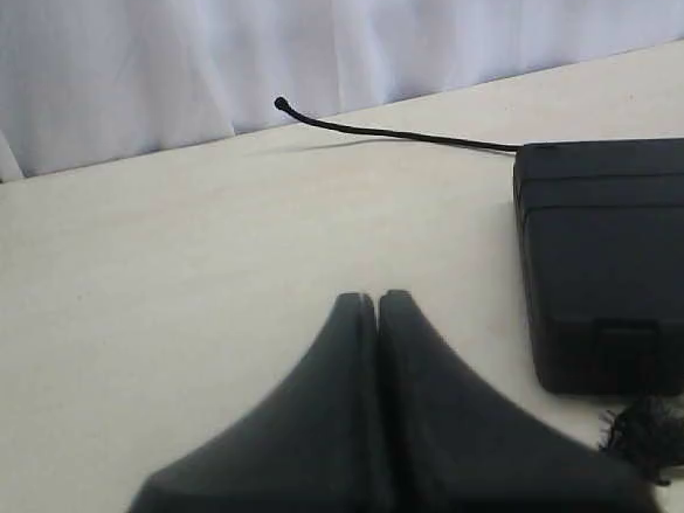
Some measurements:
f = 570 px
**Question:** The black case at (633, 227) — how far ahead of the fingertips along the approach axis?
**Answer:** ~0.226 m

**Question:** How far left/right must the TCP travel to sit in line with the black case at (633, 227)?
**Answer:** 0.158 m to the right

